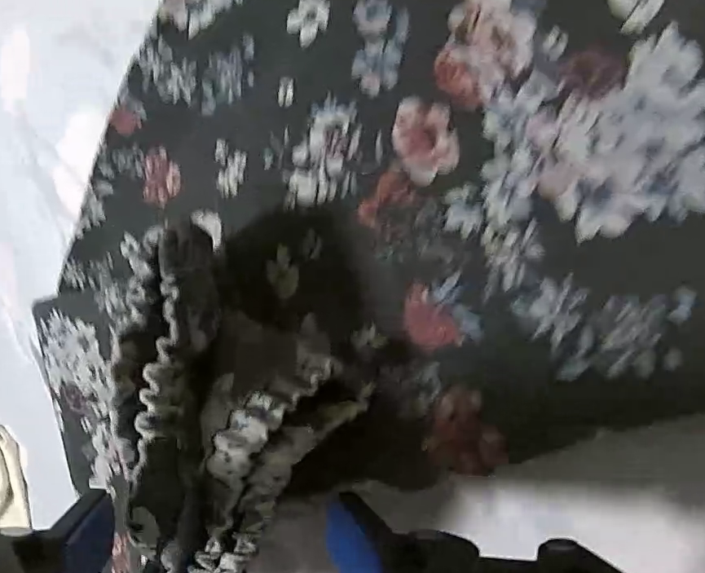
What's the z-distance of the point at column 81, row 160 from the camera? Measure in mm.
roughly 292 mm
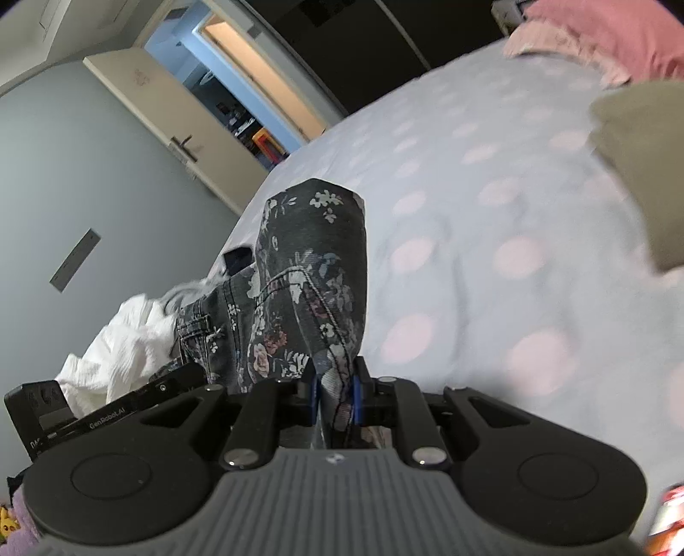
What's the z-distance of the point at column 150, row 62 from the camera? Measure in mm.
roughly 1988 mm
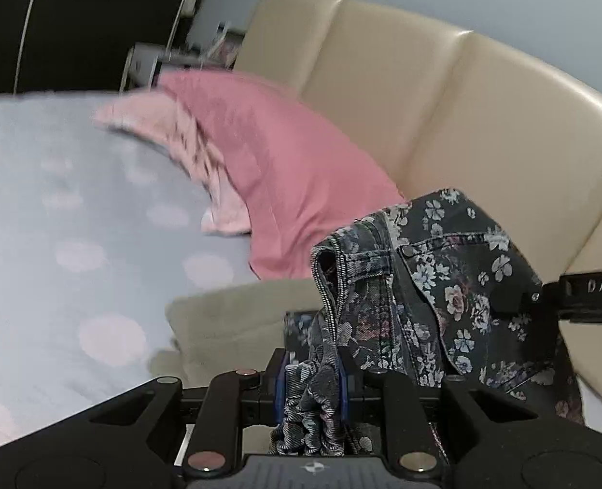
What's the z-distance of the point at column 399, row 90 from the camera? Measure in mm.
roughly 873 mm
